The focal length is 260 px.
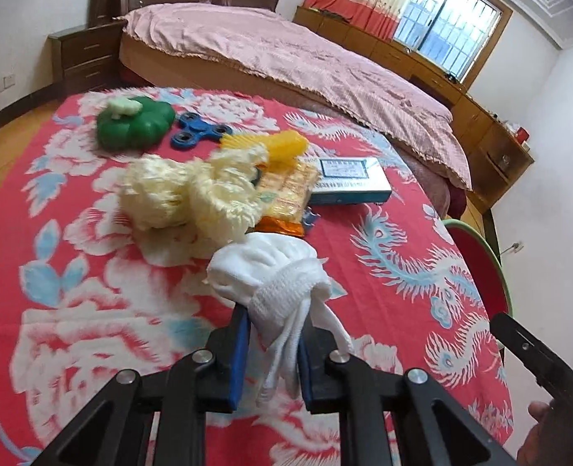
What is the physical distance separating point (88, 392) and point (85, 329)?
0.133ft

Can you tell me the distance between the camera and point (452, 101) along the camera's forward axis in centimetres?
214.9

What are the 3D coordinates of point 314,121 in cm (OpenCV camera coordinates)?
(4.6, -17.8, 37.9)

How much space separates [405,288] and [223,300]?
16.8cm

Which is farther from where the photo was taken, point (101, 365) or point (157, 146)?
point (157, 146)

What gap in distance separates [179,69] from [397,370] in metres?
1.264

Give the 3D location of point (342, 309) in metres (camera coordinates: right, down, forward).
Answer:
(0.044, 0.058, 0.187)

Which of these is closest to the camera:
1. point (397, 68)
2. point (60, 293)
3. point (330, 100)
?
point (60, 293)

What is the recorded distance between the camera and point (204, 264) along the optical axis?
0.172m

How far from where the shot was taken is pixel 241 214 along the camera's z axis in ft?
0.439

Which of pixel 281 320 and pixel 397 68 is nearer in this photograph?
pixel 281 320

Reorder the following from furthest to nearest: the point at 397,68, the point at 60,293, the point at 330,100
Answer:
1. the point at 397,68
2. the point at 330,100
3. the point at 60,293

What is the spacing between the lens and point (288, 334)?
91mm

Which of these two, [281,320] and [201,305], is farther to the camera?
[201,305]

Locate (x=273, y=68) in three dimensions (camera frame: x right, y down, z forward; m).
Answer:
(-0.039, -0.595, 0.792)

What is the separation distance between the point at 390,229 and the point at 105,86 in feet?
5.731

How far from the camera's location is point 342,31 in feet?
7.649

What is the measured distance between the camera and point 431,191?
28.30 inches

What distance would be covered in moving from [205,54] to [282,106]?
76.8 cm

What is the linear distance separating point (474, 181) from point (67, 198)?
2.904 metres

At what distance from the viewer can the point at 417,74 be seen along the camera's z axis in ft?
7.260

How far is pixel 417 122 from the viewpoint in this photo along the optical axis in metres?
0.741

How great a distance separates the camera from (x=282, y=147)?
0.206 meters
